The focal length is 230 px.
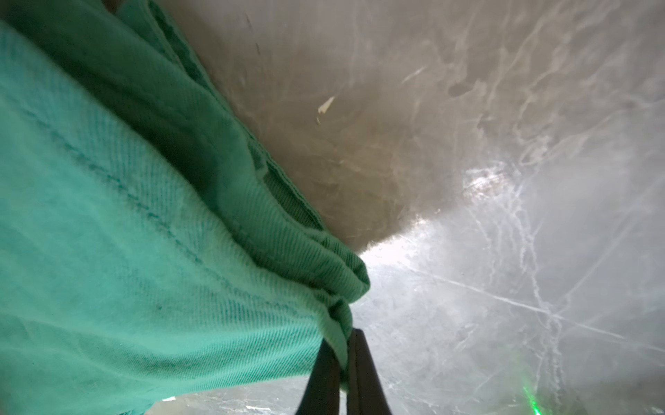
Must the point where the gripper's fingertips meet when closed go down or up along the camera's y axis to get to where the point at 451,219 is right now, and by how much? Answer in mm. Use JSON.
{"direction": "up", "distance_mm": 46}

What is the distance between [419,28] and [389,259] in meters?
0.091

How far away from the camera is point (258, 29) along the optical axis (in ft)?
0.288

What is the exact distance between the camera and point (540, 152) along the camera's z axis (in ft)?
0.285

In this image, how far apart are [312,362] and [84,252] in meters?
0.105

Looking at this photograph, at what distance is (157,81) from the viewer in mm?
86

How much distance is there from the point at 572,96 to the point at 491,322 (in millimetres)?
103

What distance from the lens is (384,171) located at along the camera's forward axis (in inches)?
3.98

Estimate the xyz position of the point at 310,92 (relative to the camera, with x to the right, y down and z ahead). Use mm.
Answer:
(-10, -44, 94)

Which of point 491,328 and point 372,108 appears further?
point 491,328

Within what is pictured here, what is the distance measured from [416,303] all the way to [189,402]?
0.263 metres

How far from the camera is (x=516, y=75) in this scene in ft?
0.258

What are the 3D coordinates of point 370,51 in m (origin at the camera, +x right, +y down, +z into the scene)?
(0.013, -0.053, 0.084)

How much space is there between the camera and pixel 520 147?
0.087 m

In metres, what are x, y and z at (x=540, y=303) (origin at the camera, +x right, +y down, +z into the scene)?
(0.100, 0.043, 0.114)

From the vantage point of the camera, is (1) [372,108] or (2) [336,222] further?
(2) [336,222]

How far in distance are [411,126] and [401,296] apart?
84mm

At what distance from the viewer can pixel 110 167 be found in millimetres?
79

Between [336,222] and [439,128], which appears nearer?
[439,128]

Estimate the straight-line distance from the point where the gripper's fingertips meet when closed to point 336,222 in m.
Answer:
0.049

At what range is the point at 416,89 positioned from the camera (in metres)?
0.086

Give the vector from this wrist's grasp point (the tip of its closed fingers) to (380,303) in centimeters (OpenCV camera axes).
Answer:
(2.5, 0.0, 3.8)

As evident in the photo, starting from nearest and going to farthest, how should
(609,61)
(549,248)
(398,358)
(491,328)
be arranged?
(609,61) → (549,248) → (491,328) → (398,358)

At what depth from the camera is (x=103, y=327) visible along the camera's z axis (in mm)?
109

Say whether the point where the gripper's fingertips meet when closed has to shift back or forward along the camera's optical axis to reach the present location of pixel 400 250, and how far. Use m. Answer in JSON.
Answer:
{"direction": "forward", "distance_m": 0.021}

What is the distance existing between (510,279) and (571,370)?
7.1 cm

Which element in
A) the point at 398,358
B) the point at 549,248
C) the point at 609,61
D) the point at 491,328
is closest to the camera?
the point at 609,61
